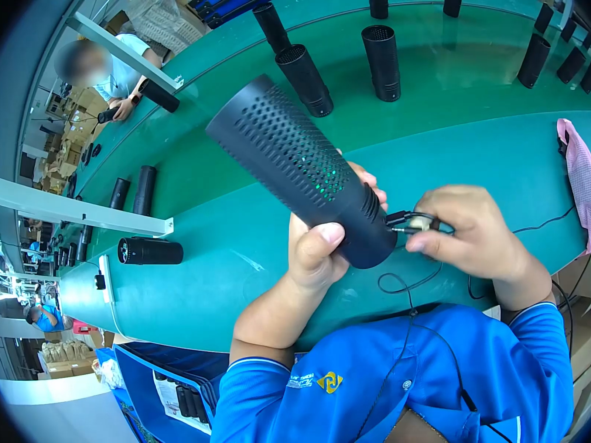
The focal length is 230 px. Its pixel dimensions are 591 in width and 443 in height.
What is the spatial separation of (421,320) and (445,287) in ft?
0.38

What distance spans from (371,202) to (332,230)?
0.04 metres

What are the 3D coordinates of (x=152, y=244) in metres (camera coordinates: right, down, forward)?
(-0.312, 0.050, 0.421)

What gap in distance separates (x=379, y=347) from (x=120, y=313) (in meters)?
0.86

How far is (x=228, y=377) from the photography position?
0.779 feet

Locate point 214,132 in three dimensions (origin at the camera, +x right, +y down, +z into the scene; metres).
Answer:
(-0.047, -0.051, 0.117)

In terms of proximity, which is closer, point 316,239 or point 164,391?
point 316,239

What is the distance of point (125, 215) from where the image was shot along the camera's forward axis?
1.617ft

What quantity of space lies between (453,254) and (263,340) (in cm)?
25.8

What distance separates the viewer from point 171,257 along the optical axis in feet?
1.57

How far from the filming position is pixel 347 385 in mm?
180

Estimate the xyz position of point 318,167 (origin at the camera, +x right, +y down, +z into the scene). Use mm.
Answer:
(14, -33, 133)

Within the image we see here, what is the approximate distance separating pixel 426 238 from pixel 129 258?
47.9cm

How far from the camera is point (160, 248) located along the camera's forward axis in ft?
1.47

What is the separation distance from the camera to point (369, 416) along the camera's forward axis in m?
0.13

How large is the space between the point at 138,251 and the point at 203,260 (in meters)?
0.15

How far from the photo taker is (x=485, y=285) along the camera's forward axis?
0.27m

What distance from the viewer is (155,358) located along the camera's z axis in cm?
58.6

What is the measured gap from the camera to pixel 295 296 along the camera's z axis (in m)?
0.23
